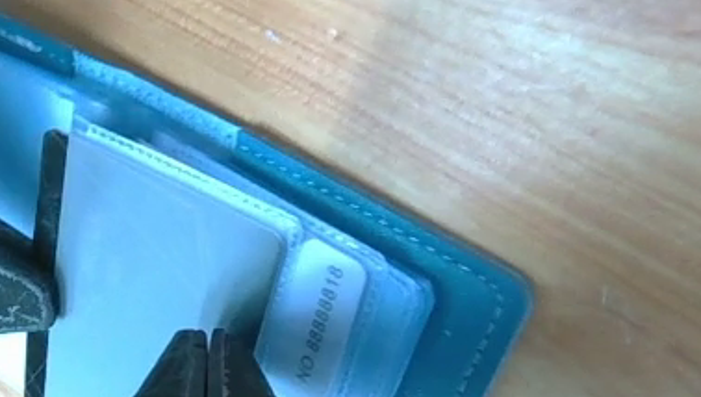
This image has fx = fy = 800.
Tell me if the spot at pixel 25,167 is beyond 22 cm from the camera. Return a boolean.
False
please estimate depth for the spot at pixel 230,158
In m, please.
0.146 m.
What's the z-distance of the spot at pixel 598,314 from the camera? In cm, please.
12.0 cm.
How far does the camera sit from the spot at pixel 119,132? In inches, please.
6.0 in.
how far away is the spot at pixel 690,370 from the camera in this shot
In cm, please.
11.5 cm.
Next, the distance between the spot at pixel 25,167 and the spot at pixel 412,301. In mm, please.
95 mm.
